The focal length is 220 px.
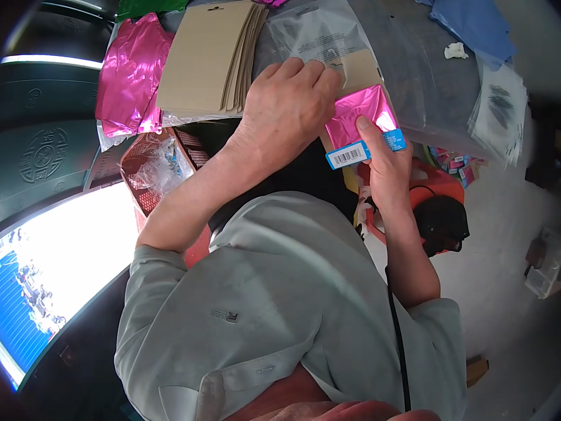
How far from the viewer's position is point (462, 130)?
0.249 meters

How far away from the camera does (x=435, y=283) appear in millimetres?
307

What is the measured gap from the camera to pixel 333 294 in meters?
0.243

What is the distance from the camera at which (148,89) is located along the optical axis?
0.279m

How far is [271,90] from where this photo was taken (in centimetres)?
19.0

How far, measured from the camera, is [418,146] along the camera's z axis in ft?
3.268

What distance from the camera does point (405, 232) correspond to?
11.07 inches

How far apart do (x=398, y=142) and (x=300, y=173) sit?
278 millimetres

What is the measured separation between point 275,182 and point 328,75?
1.072 feet

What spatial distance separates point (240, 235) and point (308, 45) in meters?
0.332

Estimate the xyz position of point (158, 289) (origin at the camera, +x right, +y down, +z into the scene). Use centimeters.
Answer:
(-16.6, 10.4, 24.2)

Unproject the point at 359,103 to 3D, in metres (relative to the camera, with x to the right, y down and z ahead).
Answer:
(0.102, -0.143, 0.247)

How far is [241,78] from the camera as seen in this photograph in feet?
0.836

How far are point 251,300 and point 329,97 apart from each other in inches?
9.52

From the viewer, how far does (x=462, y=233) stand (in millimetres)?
600

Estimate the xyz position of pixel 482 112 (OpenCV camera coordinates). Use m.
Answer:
(0.344, -0.174, 0.218)
